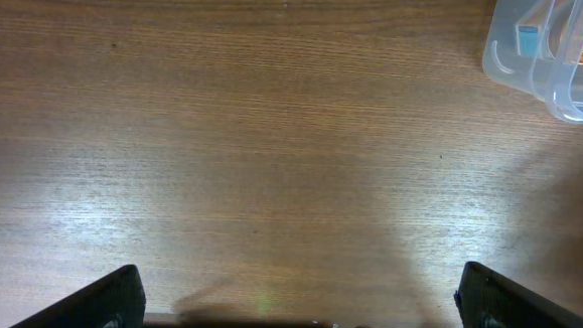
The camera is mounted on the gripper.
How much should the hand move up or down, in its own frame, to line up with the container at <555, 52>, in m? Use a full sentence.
For the arm to point straight at the container at <555, 52>, its up/down shift in the end effector's frame is 0.052 m up.
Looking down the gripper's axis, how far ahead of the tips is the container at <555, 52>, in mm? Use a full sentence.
Only counting the approach direction, the container at <555, 52> is forward of the fingertip plane by 103 mm.
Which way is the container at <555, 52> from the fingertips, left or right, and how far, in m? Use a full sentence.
Taken left-right from the claw, the container at <555, 52> is located 0.128 m to the right.
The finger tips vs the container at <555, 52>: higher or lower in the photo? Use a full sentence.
In the photo, the finger tips appear lower than the container at <555, 52>.
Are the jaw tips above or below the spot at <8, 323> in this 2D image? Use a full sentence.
The jaw tips appear above the spot at <8, 323> in the 2D image.
